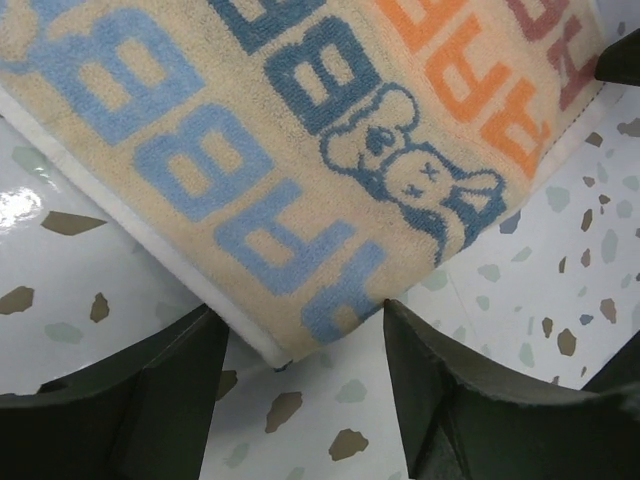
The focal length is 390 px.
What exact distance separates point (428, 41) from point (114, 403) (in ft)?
0.600

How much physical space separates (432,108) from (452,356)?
127mm

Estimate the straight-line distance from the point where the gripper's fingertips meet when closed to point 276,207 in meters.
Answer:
0.040

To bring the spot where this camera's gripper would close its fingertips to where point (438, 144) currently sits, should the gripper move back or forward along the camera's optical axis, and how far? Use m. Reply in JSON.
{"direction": "forward", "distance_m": 0.029}

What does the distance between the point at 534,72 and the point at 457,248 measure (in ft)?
0.358

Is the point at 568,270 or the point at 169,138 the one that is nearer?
the point at 169,138

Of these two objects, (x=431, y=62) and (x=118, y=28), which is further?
(x=431, y=62)

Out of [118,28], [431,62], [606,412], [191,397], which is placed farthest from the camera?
[431,62]

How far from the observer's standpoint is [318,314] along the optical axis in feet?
0.471

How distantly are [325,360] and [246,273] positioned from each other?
58 mm

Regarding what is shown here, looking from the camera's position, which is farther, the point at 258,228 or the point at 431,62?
the point at 431,62

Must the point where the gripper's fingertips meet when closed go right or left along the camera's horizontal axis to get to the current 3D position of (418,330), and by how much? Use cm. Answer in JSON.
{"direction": "right", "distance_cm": 3.4}

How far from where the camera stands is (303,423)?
170 mm

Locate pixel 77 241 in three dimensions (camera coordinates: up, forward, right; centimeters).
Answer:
(0.1, 13.3, -8.6)

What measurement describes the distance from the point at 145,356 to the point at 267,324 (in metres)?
0.054

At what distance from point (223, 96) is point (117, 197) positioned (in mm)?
53

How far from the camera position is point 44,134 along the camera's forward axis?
0.414 ft

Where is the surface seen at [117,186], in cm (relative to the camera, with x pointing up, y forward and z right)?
(2.0, 13.5, -7.3)

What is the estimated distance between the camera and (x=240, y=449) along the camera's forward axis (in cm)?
16.0

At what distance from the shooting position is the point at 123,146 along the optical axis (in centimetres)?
13.6

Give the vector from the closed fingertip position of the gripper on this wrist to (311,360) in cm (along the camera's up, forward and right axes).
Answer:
(-2.7, 2.1, 0.2)

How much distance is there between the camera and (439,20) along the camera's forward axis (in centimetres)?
17.8

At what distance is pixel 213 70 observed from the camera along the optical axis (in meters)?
0.145

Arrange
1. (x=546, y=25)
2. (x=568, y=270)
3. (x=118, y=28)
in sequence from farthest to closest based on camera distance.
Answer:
(x=568, y=270), (x=546, y=25), (x=118, y=28)

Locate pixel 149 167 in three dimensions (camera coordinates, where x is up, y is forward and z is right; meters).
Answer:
(0.027, 0.139, -0.064)

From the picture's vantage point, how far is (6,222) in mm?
125

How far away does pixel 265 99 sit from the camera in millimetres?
153
